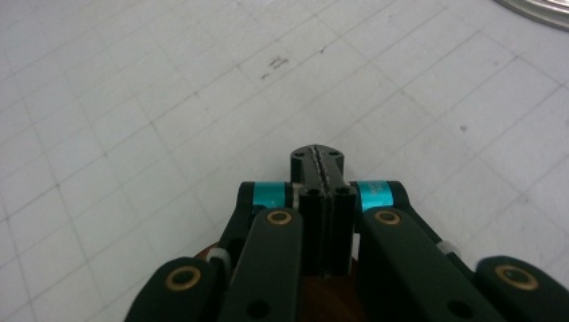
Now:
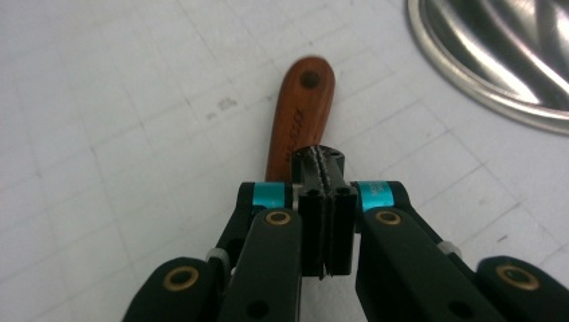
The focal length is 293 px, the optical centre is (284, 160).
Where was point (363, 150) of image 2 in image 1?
[428, 88]
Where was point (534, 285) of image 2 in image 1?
on the gripper
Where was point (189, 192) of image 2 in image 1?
[258, 151]
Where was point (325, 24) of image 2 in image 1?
out of view
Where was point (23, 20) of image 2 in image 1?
[58, 13]
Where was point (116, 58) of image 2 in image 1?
[156, 34]
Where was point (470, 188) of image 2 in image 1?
[552, 110]
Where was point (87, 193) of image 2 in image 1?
[156, 165]
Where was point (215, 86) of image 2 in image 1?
[262, 47]
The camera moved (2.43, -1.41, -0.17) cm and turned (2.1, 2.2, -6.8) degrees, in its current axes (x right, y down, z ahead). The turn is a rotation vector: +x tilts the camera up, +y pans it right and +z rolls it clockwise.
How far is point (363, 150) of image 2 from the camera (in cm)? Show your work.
Same point in image 1: (428, 88)
Lens distortion: small
Without the rotation = (428, 88) rotated by (-2.1, -2.2, 6.8) degrees = (420, 117)
Disparity in x = 420 − 363 = 57 px
Pixels from centre = 420 − 284 = 136 px
Depth = (focal length × move right − pixels from centre × move ahead) / disparity = (293 × 2.43 − 136 × (-0.17)) / 57 = (711.99 − (-23.12)) / 57 = 735.11 / 57 = 12.9 cm
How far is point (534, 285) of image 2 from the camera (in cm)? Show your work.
Same point in image 1: it moves with the camera, so can't triangulate
Estimated depth ≈ 4.9 cm
